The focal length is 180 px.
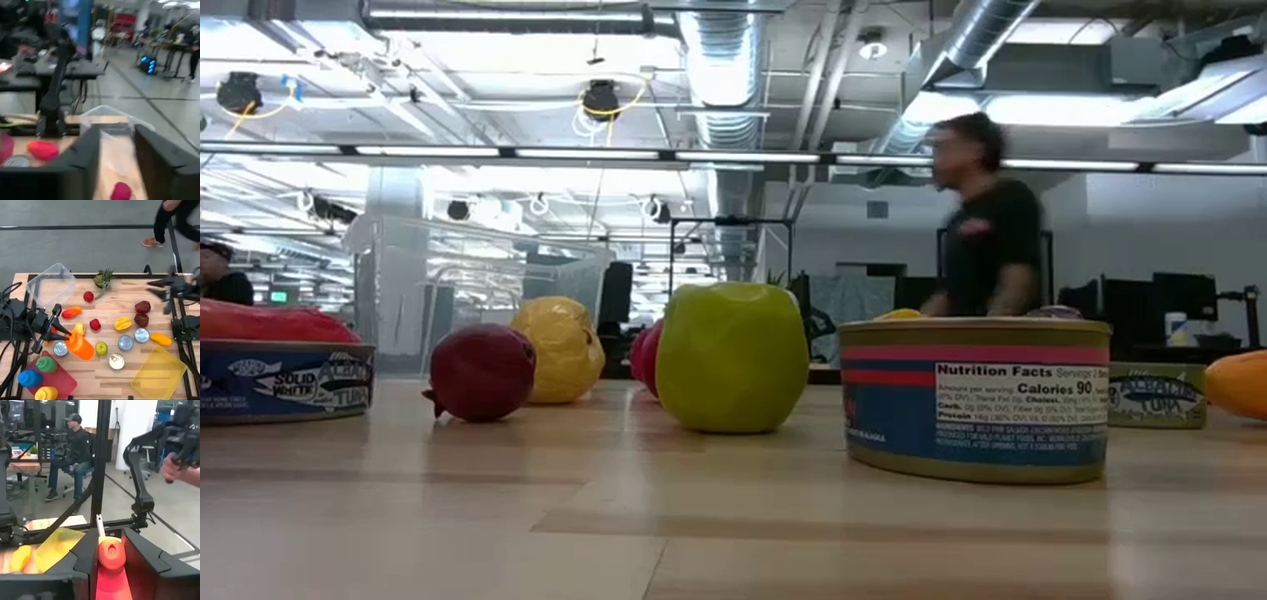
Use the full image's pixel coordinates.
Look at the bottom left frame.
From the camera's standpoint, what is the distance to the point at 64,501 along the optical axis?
283.0cm

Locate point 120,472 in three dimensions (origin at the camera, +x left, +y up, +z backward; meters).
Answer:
(-0.539, 0.718, -4.739)

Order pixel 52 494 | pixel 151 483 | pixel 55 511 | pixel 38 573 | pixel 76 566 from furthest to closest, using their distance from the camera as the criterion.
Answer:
pixel 151 483 → pixel 52 494 → pixel 55 511 → pixel 38 573 → pixel 76 566

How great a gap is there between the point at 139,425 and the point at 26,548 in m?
3.963

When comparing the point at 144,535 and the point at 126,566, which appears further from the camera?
the point at 144,535

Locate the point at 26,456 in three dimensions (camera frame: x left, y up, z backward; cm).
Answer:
(80.6, 47.6, -194.4)

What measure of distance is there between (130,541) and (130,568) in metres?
0.013

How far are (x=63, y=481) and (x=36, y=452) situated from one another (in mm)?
1558

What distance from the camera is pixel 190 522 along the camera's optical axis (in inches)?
104.51

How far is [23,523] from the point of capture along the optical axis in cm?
80.5

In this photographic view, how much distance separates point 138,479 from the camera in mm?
811

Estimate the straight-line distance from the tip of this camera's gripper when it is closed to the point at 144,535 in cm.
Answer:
228.9

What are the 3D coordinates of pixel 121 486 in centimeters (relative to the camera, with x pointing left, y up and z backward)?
(-43.2, 27.6, -369.4)

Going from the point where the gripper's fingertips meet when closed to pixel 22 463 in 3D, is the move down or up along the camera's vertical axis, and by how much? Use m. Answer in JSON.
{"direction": "up", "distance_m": 0.392}

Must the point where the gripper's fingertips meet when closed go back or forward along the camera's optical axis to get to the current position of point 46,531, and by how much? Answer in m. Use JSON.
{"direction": "forward", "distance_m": 0.622}

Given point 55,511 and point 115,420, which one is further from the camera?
point 115,420

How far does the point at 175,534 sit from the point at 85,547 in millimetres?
2498

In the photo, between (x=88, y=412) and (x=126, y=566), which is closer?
(x=126, y=566)

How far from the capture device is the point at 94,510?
764mm

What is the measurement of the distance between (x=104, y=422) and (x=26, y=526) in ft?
1.861

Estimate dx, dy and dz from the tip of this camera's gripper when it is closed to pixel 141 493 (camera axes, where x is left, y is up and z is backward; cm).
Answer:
(-18.0, 5.1, -71.4)

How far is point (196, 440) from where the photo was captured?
387mm

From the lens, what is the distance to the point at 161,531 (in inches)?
93.85

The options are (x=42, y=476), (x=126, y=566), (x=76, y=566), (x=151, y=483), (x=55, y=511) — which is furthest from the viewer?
(x=151, y=483)

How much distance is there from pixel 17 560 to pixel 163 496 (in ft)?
10.617

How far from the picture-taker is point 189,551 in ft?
6.710

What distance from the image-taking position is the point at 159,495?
349.2 centimetres
